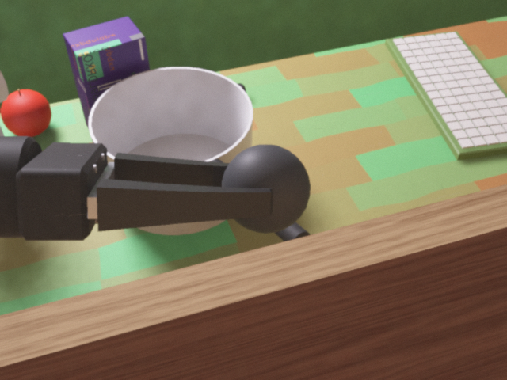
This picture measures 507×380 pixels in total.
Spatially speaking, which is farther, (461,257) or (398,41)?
(398,41)

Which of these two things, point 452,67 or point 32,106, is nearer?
point 32,106

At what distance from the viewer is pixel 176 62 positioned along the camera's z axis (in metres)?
1.371

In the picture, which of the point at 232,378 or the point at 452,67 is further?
the point at 452,67

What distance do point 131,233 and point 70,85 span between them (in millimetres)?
659

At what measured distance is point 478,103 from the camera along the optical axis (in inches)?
36.66

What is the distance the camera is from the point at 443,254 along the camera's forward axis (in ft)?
0.776

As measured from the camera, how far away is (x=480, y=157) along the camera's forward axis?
2.852ft

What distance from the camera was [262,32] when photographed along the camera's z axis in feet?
4.553

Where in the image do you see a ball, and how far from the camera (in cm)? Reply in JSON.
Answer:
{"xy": [275, 176], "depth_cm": 37.1}

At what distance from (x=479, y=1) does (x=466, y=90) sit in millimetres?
688

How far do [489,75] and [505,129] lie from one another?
13.5 centimetres

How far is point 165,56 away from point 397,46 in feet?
1.748

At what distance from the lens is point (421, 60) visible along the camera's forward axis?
1012mm

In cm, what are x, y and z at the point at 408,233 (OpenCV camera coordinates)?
(5.9, 1.7, 23.5)

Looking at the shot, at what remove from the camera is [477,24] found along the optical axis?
112.2 cm

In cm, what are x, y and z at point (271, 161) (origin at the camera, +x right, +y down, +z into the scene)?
(1.1, -1.7, 37.5)

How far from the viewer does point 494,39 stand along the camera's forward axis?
1.084m
